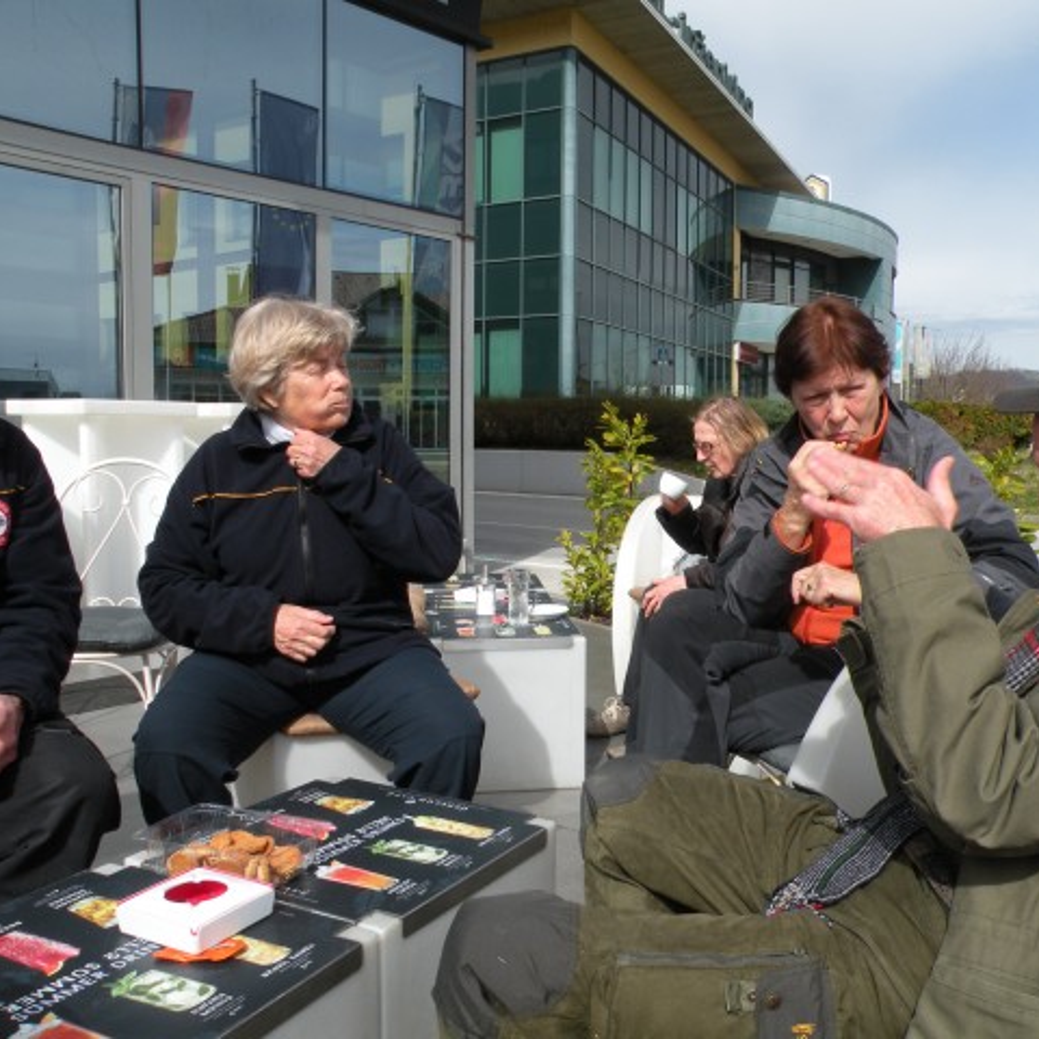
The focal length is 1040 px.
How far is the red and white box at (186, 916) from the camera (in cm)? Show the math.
Edge pixels: (132, 937), (258, 882)
Physical size ≈ 21.3 cm
Size in the image = √((258 − 132)² + (937 − 882)²) = 137 px
Distance = focal length × physical size ÷ size in the image = 1040 × 21.3 ÷ 137 = 161.7 cm
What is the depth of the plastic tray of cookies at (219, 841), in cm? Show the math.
Edge pixels: (146, 835), (315, 853)
Physical size ≈ 31.0 cm
Size in the image = √((315 − 146)² + (853 − 835)²) = 170 px
Distance = focal length × physical size ÷ size in the image = 1040 × 31.0 ÷ 170 = 189.6 cm
